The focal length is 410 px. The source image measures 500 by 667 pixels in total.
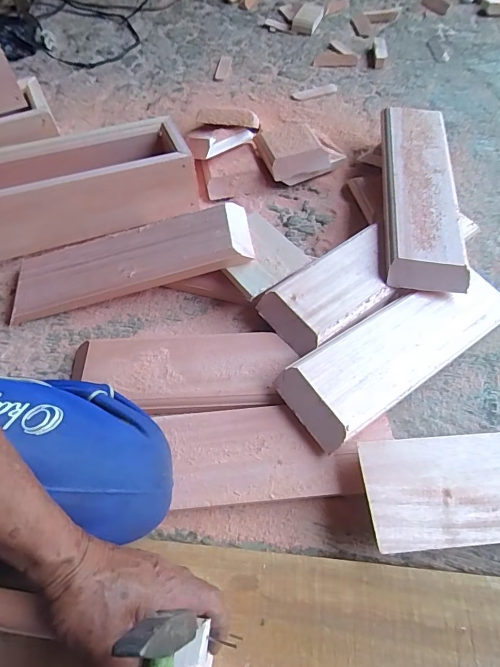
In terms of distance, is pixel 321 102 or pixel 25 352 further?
pixel 321 102

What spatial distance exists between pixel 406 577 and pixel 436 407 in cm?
21.4

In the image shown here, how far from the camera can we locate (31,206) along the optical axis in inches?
25.59

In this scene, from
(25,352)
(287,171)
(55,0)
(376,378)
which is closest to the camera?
(376,378)

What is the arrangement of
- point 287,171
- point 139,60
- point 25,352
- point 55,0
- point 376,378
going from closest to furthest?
point 376,378 → point 25,352 → point 287,171 → point 139,60 → point 55,0

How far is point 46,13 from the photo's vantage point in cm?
120.8

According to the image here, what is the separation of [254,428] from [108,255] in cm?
34.7

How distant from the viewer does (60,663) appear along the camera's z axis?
0.390m

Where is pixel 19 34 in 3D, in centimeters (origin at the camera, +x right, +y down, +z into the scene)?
(-59.5, -77.1, 105.6)

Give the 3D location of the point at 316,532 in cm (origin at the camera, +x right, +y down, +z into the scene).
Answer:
(7.6, 22.8, 46.8)

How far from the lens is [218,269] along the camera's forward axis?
605 millimetres

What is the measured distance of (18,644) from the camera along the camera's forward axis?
1.312 ft

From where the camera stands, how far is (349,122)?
0.891 m

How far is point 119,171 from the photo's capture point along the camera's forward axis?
645mm

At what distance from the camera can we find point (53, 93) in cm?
101.0

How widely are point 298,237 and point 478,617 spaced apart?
1.887 feet

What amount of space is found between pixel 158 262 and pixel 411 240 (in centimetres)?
36.8

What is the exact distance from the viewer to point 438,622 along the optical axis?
0.393 meters

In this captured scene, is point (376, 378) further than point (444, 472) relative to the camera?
Yes

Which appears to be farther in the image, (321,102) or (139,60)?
(139,60)

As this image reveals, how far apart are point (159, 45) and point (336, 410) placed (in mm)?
1134

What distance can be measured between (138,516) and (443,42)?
1306 millimetres

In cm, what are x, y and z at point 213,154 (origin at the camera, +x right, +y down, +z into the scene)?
(-6.8, -33.3, 76.3)
